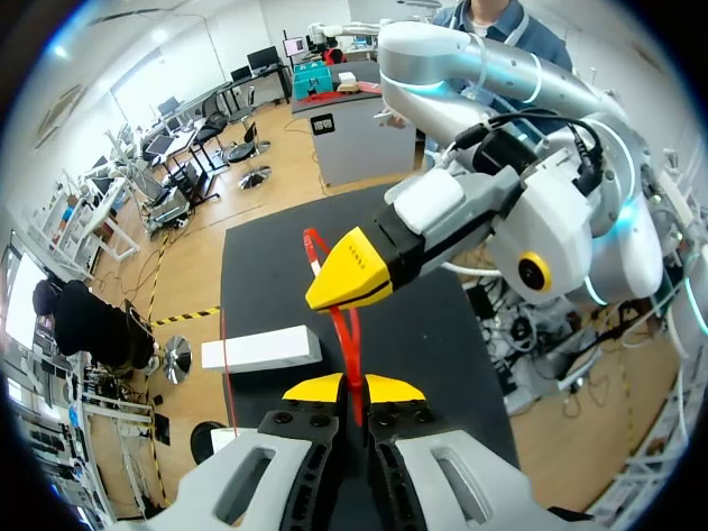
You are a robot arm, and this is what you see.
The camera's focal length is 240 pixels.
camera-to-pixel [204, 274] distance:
1.70 m
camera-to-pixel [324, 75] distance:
1.50 m
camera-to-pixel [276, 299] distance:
0.63 m
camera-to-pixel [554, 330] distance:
0.93 m
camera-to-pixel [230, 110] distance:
3.37 m
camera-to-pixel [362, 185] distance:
1.93 m
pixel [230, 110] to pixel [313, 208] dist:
4.38 m
